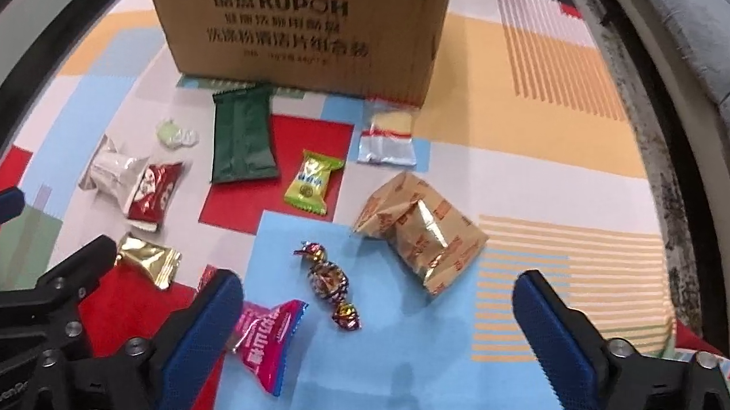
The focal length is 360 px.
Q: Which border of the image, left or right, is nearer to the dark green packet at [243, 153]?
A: left
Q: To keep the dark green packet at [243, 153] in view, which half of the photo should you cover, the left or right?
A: right
